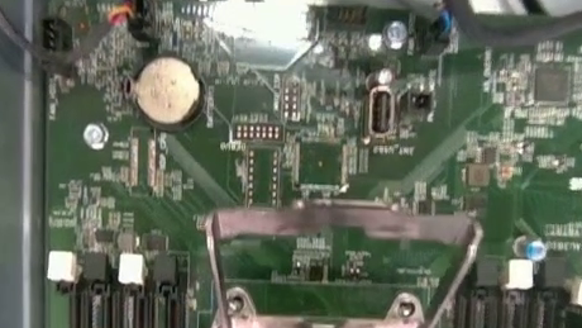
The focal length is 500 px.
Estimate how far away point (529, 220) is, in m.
0.167
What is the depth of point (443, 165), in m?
0.165
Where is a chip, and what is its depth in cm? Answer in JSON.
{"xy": [553, 80], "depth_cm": 16.4}
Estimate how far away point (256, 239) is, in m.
0.165
